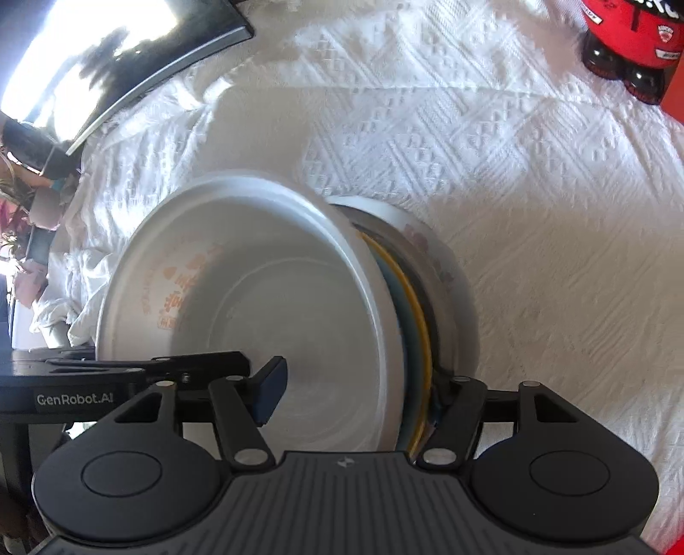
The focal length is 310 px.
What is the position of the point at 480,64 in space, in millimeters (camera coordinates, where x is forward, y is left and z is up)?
(202, -115, 188)

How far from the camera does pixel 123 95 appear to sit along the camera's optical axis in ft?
1.130

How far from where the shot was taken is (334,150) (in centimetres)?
26.3

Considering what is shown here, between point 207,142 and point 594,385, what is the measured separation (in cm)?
38.1

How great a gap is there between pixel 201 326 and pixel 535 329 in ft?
0.640

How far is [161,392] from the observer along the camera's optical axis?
0.248 feet

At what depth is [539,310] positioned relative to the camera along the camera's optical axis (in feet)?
0.574

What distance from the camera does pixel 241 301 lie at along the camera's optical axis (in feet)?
0.498

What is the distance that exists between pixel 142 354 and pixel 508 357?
208mm

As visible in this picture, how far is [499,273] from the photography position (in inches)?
7.50

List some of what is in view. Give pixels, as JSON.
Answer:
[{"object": "bowl", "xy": [274, 299]}]

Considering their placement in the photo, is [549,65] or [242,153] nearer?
[549,65]

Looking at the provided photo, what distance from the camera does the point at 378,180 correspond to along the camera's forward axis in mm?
241

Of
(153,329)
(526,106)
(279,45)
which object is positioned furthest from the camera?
(279,45)

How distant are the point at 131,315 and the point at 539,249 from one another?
23.9 cm

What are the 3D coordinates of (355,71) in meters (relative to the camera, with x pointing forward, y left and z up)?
(0.248, -0.010, 0.201)

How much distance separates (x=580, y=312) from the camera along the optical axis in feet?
0.532

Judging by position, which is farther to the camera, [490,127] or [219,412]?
[490,127]
